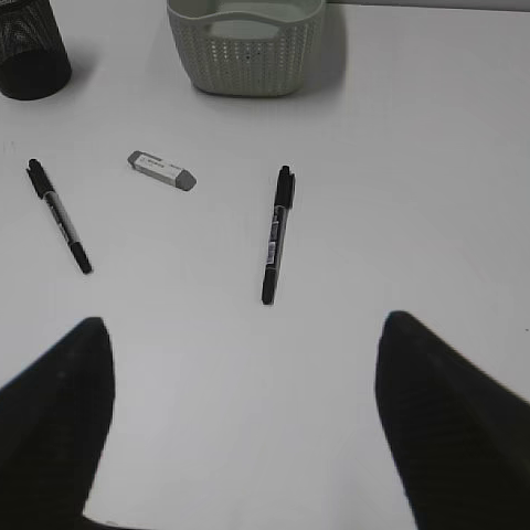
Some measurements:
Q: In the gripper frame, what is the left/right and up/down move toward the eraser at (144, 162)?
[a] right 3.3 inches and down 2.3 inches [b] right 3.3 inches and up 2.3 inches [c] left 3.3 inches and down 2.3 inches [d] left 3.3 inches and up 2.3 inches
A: [c] left 3.3 inches and down 2.3 inches
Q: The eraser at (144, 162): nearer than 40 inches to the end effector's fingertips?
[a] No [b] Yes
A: [b] Yes
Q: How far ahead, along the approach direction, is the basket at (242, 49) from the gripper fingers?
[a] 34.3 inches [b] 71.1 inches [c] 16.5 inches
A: [c] 16.5 inches
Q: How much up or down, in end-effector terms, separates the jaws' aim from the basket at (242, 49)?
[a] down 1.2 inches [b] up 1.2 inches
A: [b] up 1.2 inches
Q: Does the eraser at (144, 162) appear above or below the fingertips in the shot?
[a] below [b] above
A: [b] above
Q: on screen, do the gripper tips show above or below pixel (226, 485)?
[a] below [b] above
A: [b] above
